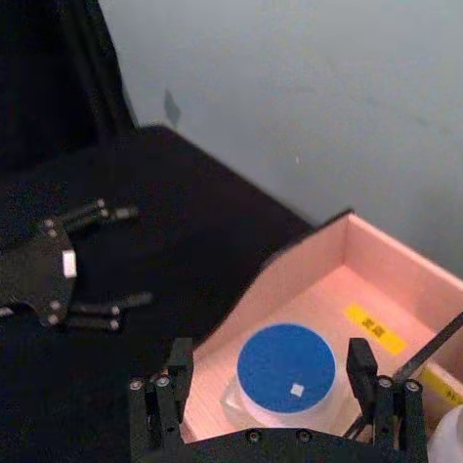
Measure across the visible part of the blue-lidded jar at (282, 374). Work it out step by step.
Real span ≈ 5.1 cm
Opposite edges: (237, 374), (335, 376)
Apparent span = √((335 - 237)² + (376 - 374)²) = 98 px
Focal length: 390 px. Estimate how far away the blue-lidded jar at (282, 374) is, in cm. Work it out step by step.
Depth = focal length · real span / apparent span = 390 · 5.1 / 98 = 20.3 cm
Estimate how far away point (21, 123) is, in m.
0.74
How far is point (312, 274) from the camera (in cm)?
30.5
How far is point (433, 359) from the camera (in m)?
0.21
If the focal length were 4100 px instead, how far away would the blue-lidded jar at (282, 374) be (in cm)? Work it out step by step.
Depth = focal length · real span / apparent span = 4100 · 5.1 / 98 = 213.4 cm
